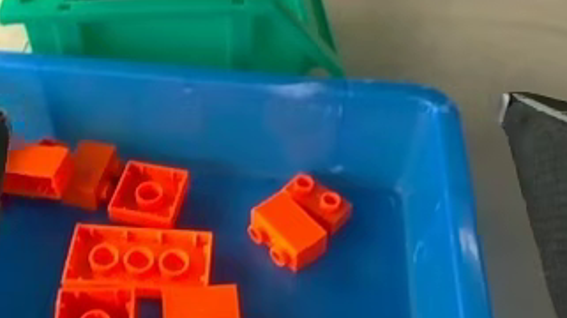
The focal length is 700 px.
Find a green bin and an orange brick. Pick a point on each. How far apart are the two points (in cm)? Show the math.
Green bin: at (200, 15), depth ≈ 31.4 cm
Orange brick: at (191, 306), depth ≈ 26.7 cm
Gap across the image ≈ 11.7 cm
Depth gap = 31.4 − 26.7 = 4.7 cm
Total distance = √(gap across the image² + depth gap²) = √(11.7² + 4.7²) = 12.6 cm
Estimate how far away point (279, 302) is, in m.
0.282
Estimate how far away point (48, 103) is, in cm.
32.3
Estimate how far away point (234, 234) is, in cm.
30.8
